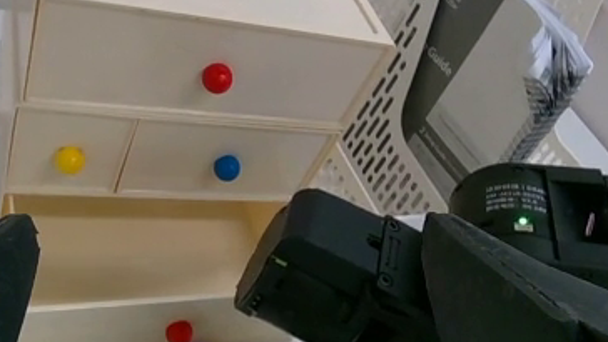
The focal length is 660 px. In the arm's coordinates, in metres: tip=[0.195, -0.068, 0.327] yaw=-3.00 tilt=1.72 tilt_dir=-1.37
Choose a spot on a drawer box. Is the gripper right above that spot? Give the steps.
Drawer box: pixel (172, 155)
Where the gripper would land: below the image
Offset right in the image ≈ 0.019 m
Offset up in the image ≈ 0.238 m
Image right, in the arm's axes = (cos(yaw), sin(yaw)) = (cos(-3.00), sin(-3.00)) = (-0.990, -0.141)
Image up, in the arm's axes = (-sin(yaw), cos(yaw)) = (0.141, -0.990)
Move = offset right * image right + offset up * image up = 0.019 * (-0.990, -0.141) + 0.238 * (0.141, -0.990) = (0.015, -0.238) m
Target = tip + move = (0.195, -0.068) + (0.015, -0.238) = (0.210, -0.306) m
Distance to move = sqrt(0.015^2 + (-0.238)^2) = 0.238 m
Lined up (within 0.02 m)? 0.238 >= 0.02, so no
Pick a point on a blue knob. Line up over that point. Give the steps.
Blue knob: pixel (229, 167)
Where the gripper would land: below the image
Offset right in the image ≈ 0.061 m
Offset up in the image ≈ 0.242 m
Image right, in the arm's axes = (cos(yaw), sin(yaw)) = (cos(-3.00), sin(-3.00)) = (-0.990, -0.141)
Image up, in the arm's axes = (-sin(yaw), cos(yaw)) = (0.141, -0.990)
Move = offset right * image right + offset up * image up = 0.061 * (-0.990, -0.141) + 0.242 * (0.141, -0.990) = (-0.026, -0.248) m
Target = tip + move = (0.195, -0.068) + (-0.026, -0.248) = (0.169, -0.316) m
Distance to move = sqrt((-0.026)^2 + (-0.248)^2) = 0.249 m
Already lined up (within 0.02 m)? 0.249 >= 0.02, so no
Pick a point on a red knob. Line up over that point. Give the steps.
Red knob: pixel (217, 79)
Where the gripper would land: below the image
Offset right in the image ≈ 0.028 m
Offset up in the image ≈ 0.229 m
Image right, in the arm's axes = (cos(yaw), sin(yaw)) = (cos(-3.00), sin(-3.00)) = (-0.990, -0.141)
Image up, in the arm's axes = (-sin(yaw), cos(yaw)) = (0.141, -0.990)
Move = offset right * image right + offset up * image up = 0.028 * (-0.990, -0.141) + 0.229 * (0.141, -0.990) = (0.005, -0.231) m
Target = tip + move = (0.195, -0.068) + (0.005, -0.231) = (0.200, -0.299) m
Distance to move = sqrt(0.005^2 + (-0.231)^2) = 0.231 m
Already lined up (within 0.02 m)? 0.231 >= 0.02, so no
